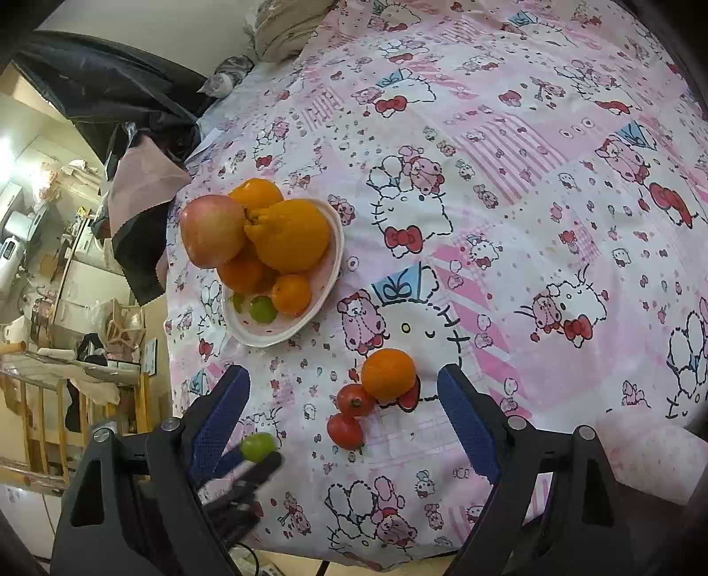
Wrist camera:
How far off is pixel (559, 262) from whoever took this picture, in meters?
Estimated at 0.166 m.
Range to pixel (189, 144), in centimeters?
Close to 66.9 cm.
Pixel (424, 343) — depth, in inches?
I'd say 8.7 in.
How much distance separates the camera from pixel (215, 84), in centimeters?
It's 86.1 cm away.
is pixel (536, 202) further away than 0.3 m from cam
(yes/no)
no
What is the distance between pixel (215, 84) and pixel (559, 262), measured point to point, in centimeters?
I get 138.1 cm.
